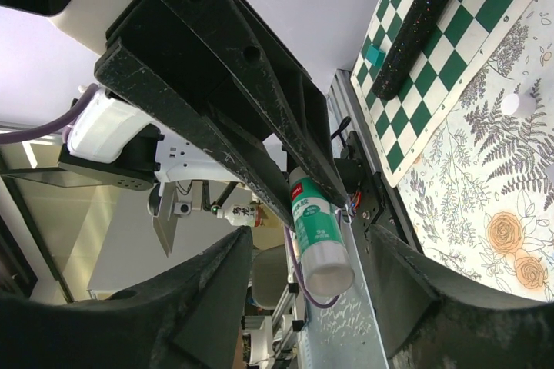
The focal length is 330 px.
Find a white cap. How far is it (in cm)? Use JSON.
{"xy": [518, 104], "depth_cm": 28.4}
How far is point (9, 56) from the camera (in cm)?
64.2
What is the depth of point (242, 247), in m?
0.12
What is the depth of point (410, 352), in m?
0.09
